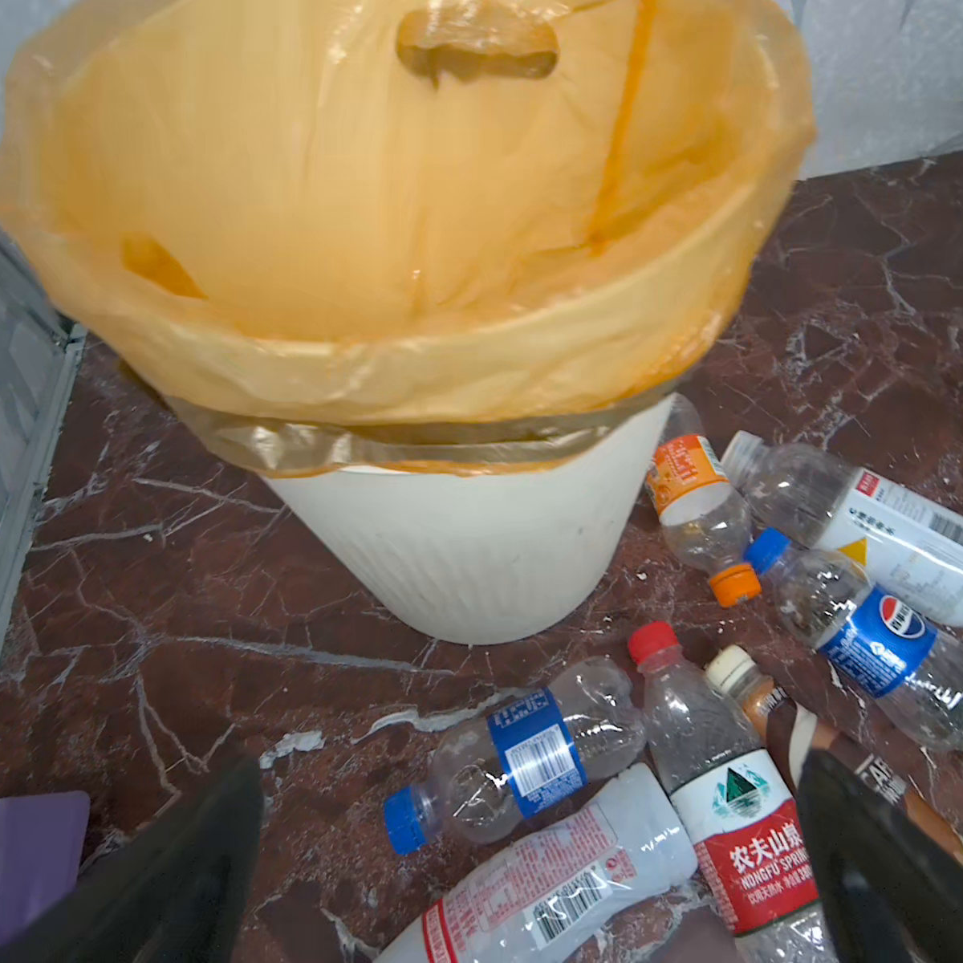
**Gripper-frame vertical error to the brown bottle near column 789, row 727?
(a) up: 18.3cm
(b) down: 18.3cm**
b

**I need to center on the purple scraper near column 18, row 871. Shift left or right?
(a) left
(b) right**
a

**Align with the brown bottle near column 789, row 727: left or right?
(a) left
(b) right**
b

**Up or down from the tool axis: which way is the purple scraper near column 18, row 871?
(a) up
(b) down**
b

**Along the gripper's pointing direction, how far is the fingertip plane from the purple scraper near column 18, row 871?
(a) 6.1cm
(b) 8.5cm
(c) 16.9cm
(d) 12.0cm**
d

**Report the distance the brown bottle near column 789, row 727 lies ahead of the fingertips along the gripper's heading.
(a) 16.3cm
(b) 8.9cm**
a

